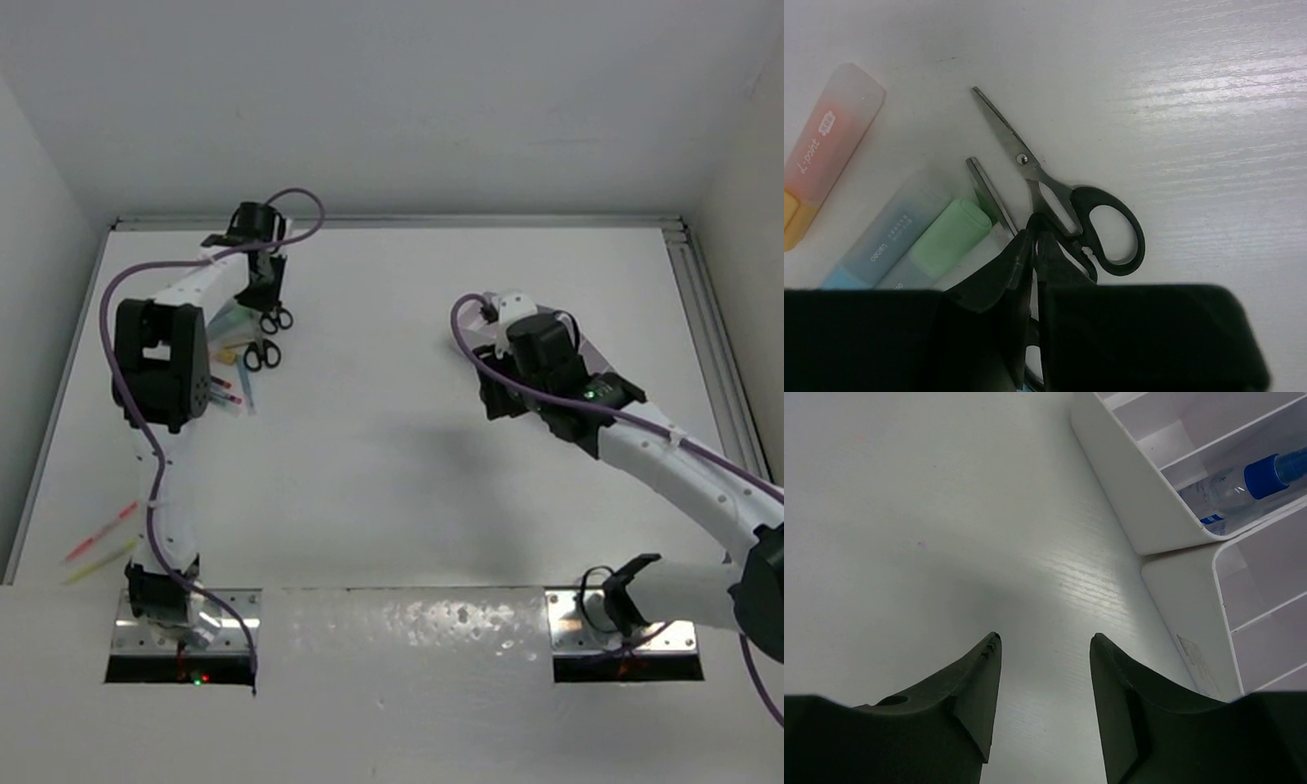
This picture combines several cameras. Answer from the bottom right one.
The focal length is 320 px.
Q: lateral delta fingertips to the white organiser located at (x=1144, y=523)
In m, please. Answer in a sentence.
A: To be in line with the white organiser located at (x=1144, y=523), the fingertips should slide 0.071 m right.
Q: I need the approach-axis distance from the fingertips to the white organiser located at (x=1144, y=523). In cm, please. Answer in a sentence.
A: Along where the gripper points, the separation between its tips and the white organiser located at (x=1144, y=523) is 10.7 cm.
